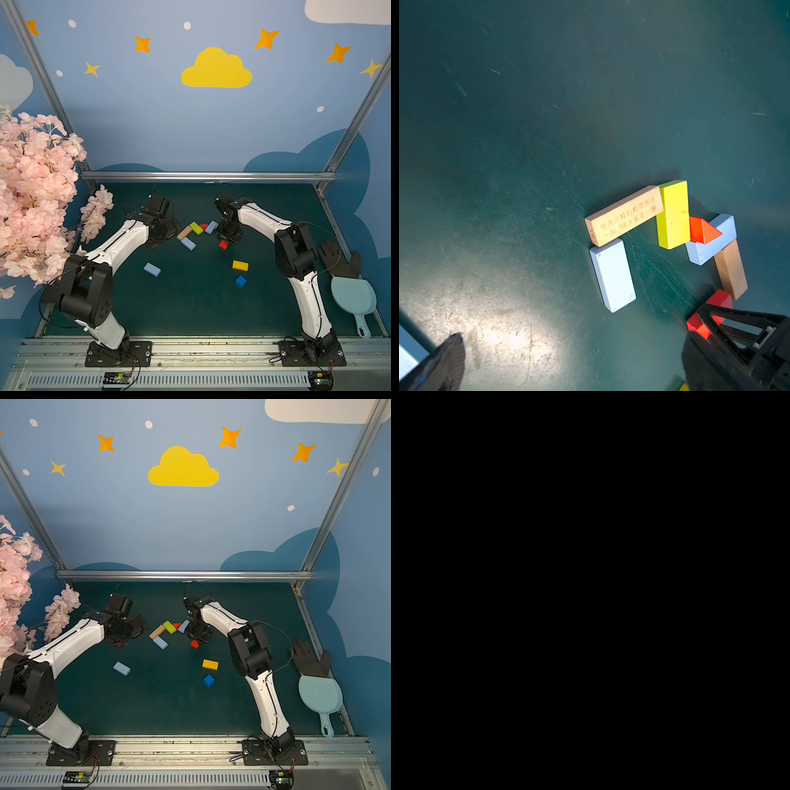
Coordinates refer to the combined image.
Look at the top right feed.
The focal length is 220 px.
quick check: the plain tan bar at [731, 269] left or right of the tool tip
right
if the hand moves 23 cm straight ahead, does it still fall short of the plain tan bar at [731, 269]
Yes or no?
no
